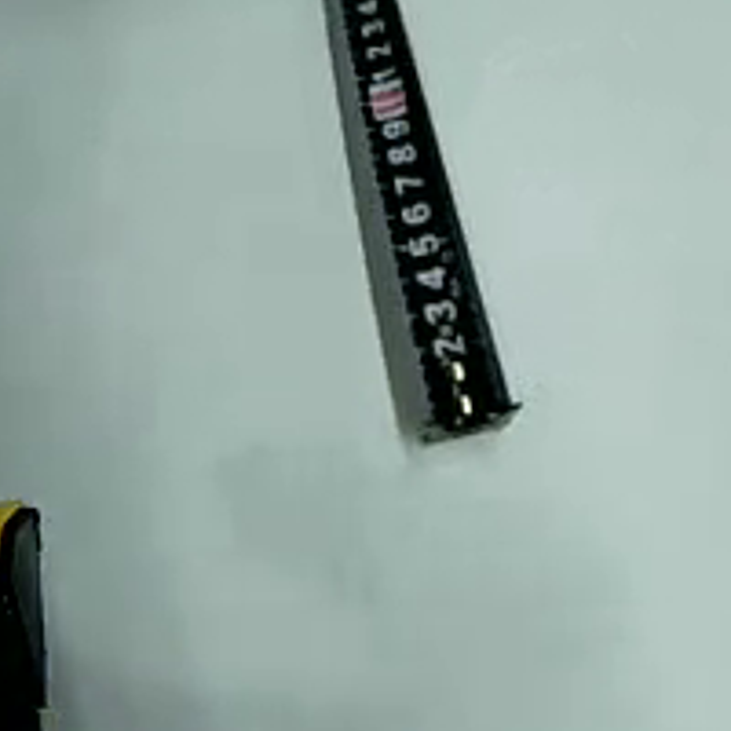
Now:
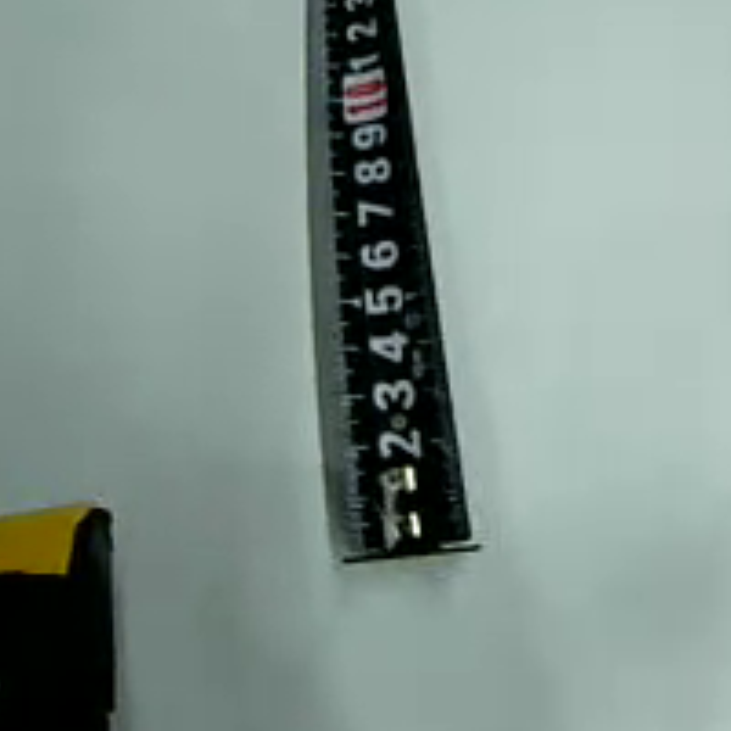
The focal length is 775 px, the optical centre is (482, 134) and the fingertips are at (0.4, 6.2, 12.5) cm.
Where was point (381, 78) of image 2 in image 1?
[400, 85]
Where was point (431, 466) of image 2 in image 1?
[474, 360]
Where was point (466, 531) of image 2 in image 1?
[508, 404]
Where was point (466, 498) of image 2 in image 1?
[505, 382]
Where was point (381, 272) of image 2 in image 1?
[420, 226]
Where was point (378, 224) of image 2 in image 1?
[413, 192]
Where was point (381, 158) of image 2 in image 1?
[408, 145]
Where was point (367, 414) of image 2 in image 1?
[422, 328]
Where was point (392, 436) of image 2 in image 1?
[442, 341]
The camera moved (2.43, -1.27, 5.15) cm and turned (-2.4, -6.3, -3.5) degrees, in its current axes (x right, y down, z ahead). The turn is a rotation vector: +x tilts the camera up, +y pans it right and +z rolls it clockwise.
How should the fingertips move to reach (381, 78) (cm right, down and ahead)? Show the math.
In image 1: (400, 85)
Lens distortion: small
With the camera's turn undone = (400, 85) rotated by (2.4, 6.3, 3.5) degrees = (489, 50)
Parallax in x = 489 - 381 = 108 px
Pixels from centre = 489 - 482 = 7 px
Depth = (focal length × move right - pixels from centre × move ahead) / parallax = (775 × 2.43 - 7 × 5.15) / 108 = (1883.25 - 36.05) / 108 = 1847.2 / 108 = 17.1 cm
Right of the camera = (x - centre x) × depth / focal length = (381 - 482) × 17.1 / 775 = -2.2 cm
Down from the camera = (y - centre y) × depth / focal length = (78 - 134) × 17.1 / 775 = -1.2 cm
Offset = (right, down, depth) - fingertips = (-2.2, -1.2, 17.1) - (0.4, 6.2, 12.5) = (-2.6, -7.4, 4.6) cm
Between the fingers? no
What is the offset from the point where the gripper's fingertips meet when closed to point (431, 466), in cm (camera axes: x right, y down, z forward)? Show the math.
In image 1: (474, 360)
Lens distortion: too large to triangulate
Estimated depth ≈ 13.4 cm
Right of the camera ≈ -1.0 cm
Down from the camera ≈ 6.1 cm
Offset = (right, down, depth) - fingertips = (-1.0, 6.1, 13.4) - (0.4, 6.2, 12.5) = (-1.4, -0.1, 0.9) cm
Between the fingers? maybe
